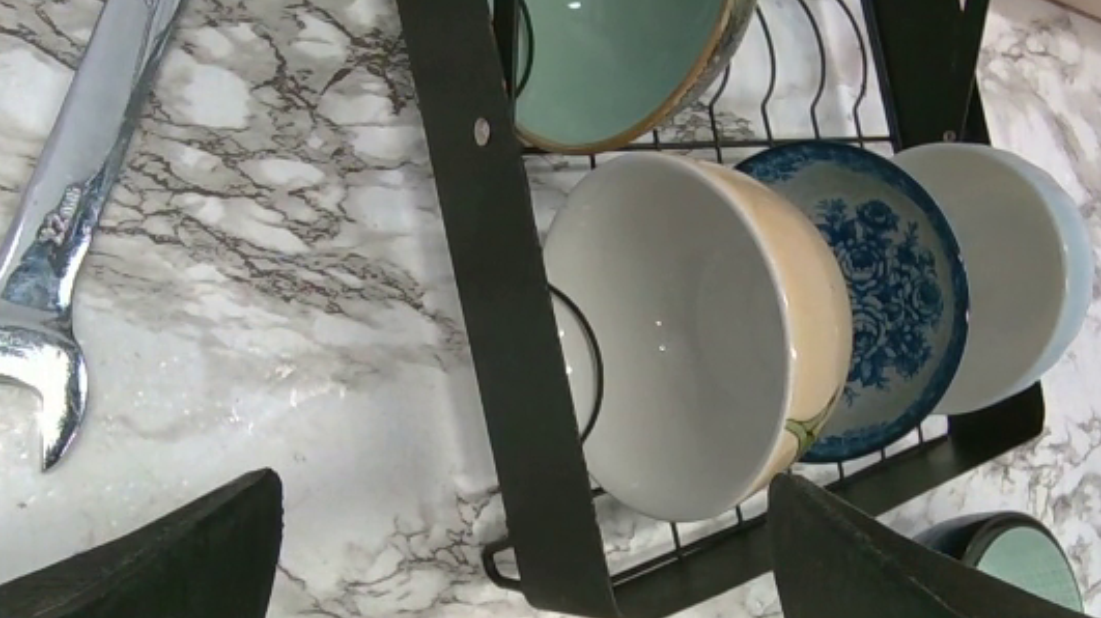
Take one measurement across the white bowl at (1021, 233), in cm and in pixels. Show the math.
Real size ≈ 10.0 cm
Edge pixels: (984, 146), (1024, 389)
Apparent size = √((1024 − 984)² + (389 − 146)²) = 246 px
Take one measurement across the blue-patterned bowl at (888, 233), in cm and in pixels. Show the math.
Real size ≈ 10.8 cm
Edge pixels: (834, 144), (901, 435)
Apparent size = √((901 − 834)² + (435 − 144)²) = 299 px
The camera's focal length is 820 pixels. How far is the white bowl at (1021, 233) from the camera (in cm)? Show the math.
Depth = focal length × real size / apparent size = 820 × 10.0 / 246 = 33.3 cm
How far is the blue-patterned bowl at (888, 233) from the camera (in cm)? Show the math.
Depth = focal length × real size / apparent size = 820 × 10.8 / 299 = 29.6 cm
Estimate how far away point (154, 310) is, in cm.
24.2
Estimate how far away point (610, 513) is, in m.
0.329
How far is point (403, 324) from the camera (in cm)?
28.7
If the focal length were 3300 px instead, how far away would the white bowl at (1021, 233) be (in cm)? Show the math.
Depth = focal length × real size / apparent size = 3300 × 10.0 / 246 = 134.1 cm
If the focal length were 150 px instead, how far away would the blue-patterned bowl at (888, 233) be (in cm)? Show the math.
Depth = focal length × real size / apparent size = 150 × 10.8 / 299 = 5.4 cm
